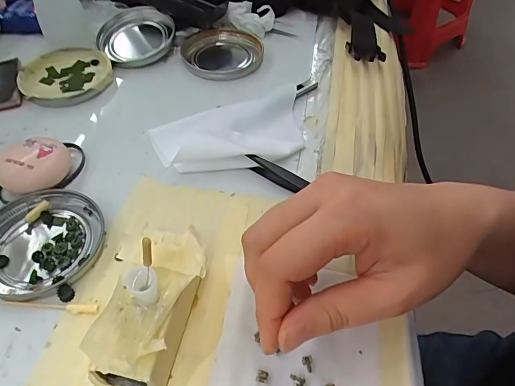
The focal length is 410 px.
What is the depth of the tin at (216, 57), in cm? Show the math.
Edge pixels: (180, 52), (263, 52)
Real size ≈ 8.2 cm
Size in pixels = 263 - 180 = 83 px
Distance = focal length · real size / size in pixels = 410 · 8.2 / 83 = 40.5 cm
